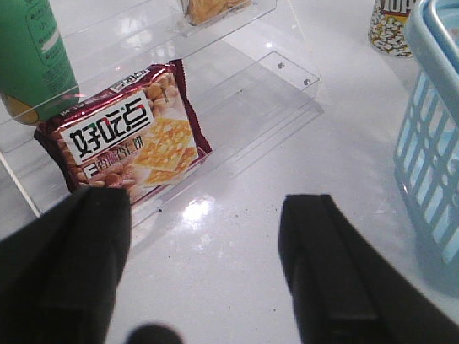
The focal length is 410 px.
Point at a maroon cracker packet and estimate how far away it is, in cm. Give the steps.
Position in the image: (134, 137)
Edge pixels: (63, 174), (192, 109)
Span in the image = √((192 - 63)² + (174 - 109)²) = 144 px
Physical span ≈ 13.7 cm
Distance = focal length · physical span / span in the image = 410 · 13.7 / 144 = 39.0 cm
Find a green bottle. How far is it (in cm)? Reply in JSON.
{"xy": [2, 10], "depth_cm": 29.5}
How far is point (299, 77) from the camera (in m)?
0.559
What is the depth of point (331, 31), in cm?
63.1
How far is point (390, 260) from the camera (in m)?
0.383
